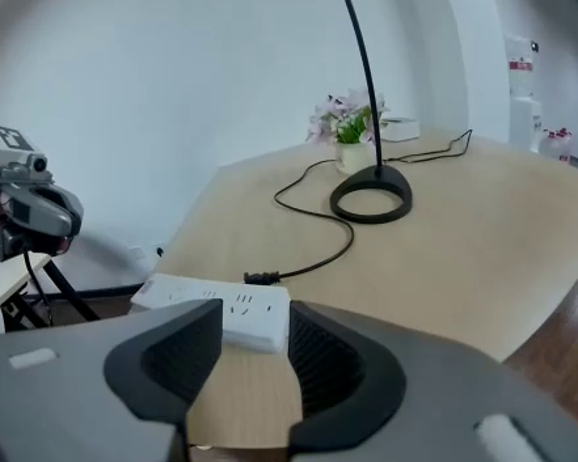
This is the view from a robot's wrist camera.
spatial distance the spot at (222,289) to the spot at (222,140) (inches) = 33.8
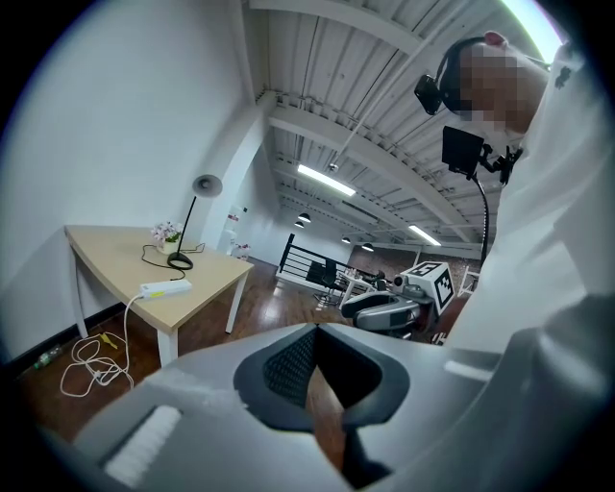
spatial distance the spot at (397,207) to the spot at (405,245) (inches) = 55.8
